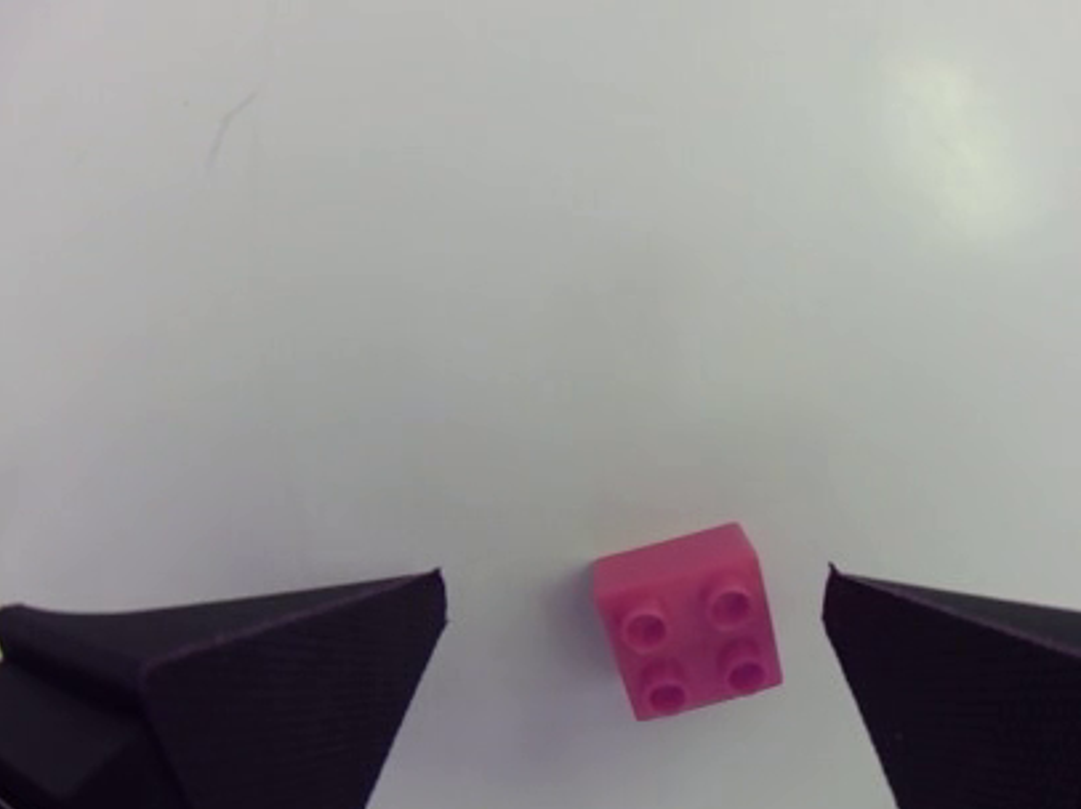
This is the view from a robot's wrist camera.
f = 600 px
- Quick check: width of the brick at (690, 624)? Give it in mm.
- About 31 mm across.
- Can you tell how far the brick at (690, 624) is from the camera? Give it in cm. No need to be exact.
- The brick at (690, 624) sits about 11 cm away.
